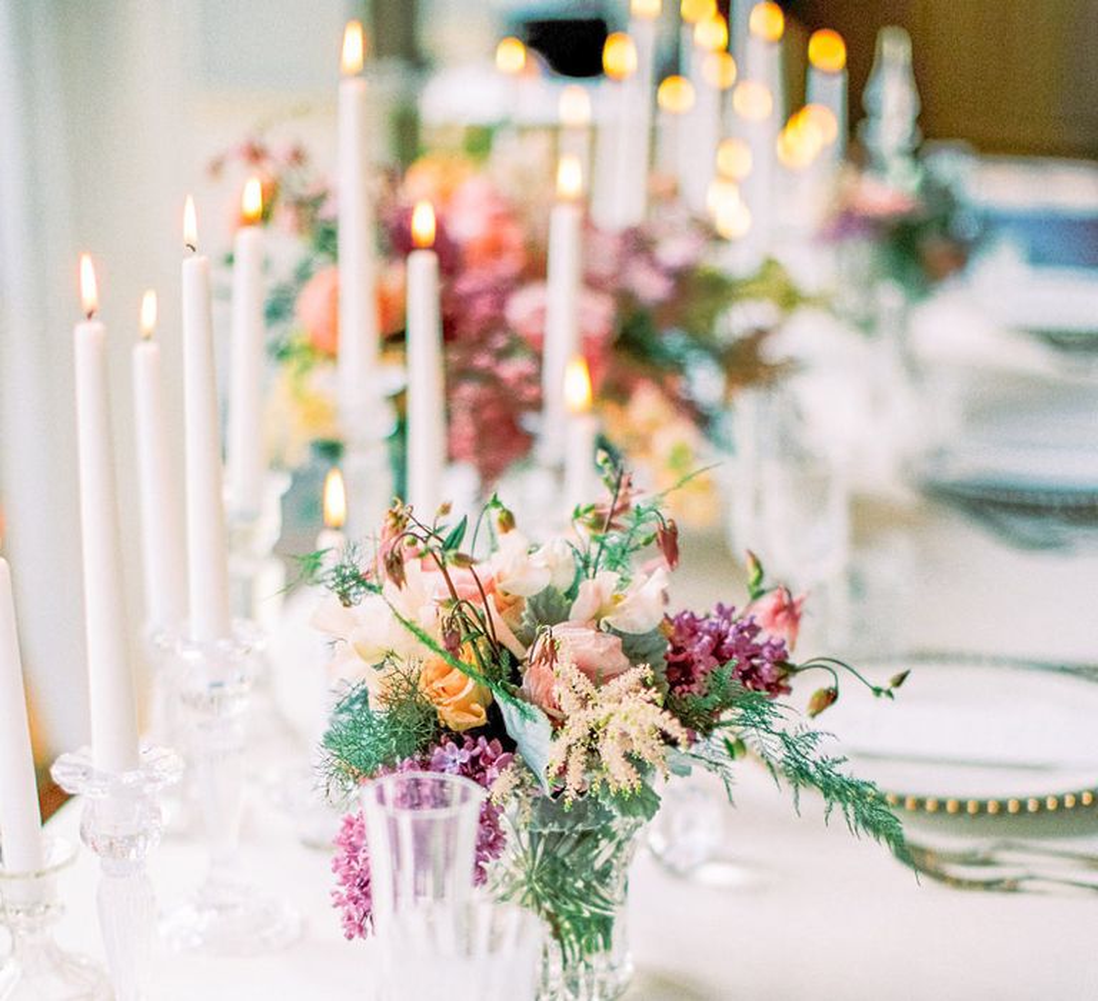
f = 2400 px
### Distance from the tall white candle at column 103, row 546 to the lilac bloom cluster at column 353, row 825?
195 mm

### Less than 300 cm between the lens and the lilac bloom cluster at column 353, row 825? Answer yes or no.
yes

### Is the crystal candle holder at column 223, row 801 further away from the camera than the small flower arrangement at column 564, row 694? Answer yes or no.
yes

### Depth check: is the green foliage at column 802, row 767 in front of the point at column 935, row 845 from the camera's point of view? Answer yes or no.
yes

